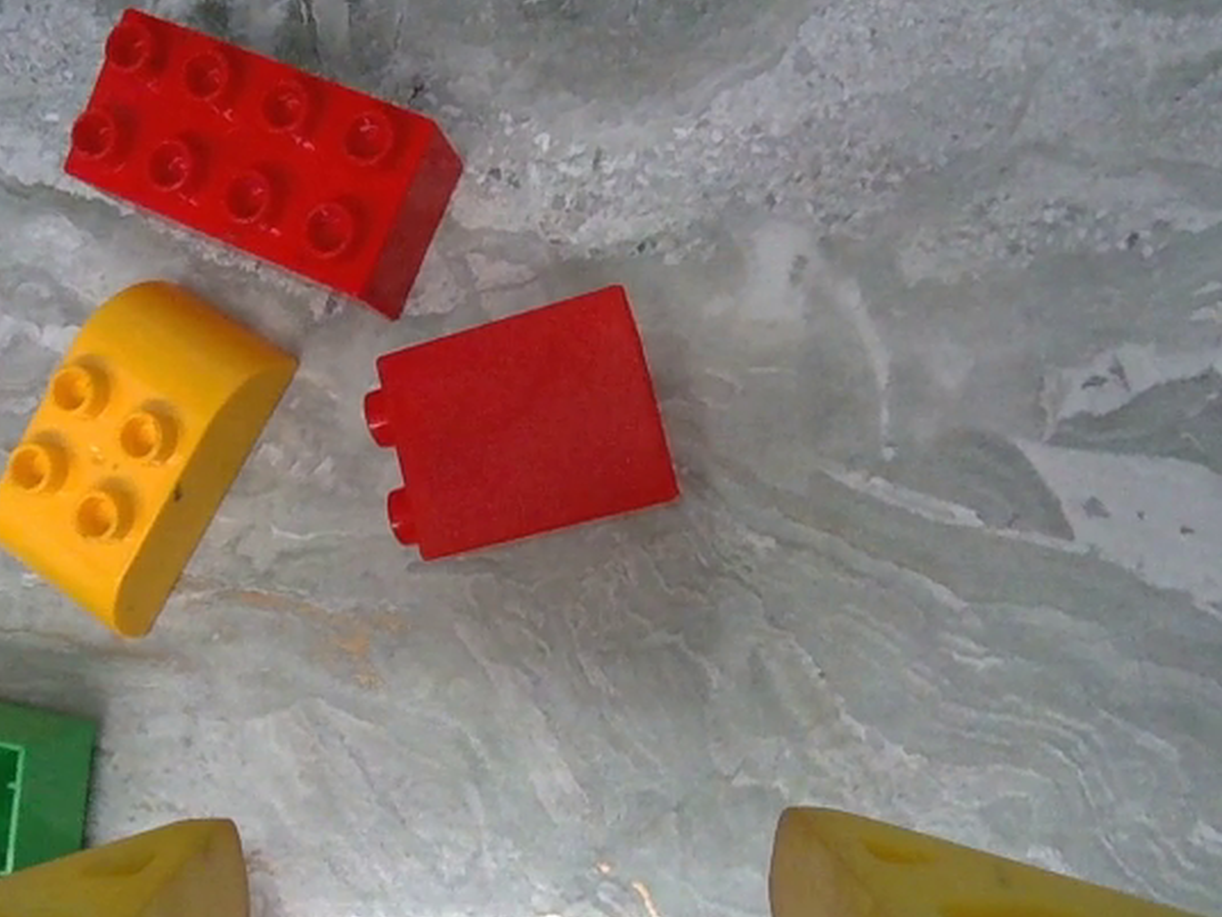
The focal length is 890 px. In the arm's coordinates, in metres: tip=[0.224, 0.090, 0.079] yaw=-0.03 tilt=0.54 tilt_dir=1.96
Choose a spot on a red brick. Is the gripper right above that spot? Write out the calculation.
Red brick: at (516, 423)
Spot straight below the gripper: (595, 736)
Error right in the picture ≈ -0.006 m
Error up in the picture ≈ 0.051 m
Picture right, in the arm's axes = (cos(yaw), sin(yaw)) = (cos(-0.03), sin(-0.03)) = (1.000, -0.030)
Picture up, in the arm's axes = (-sin(yaw), cos(yaw)) = (0.030, 1.000)
Move = error right · picture right + error up · picture up = -0.006 · (1.000, -0.030) + 0.051 · (0.030, 1.000) = (-0.004, 0.051) m
Target = tip + move = (0.224, 0.090) + (-0.004, 0.051) = (0.220, 0.141) m
Distance to move = √((-0.004)² + 0.051²) = 0.051 m
Lined up (within 0.02 m)? 0.051 ≥ 0.02, so no
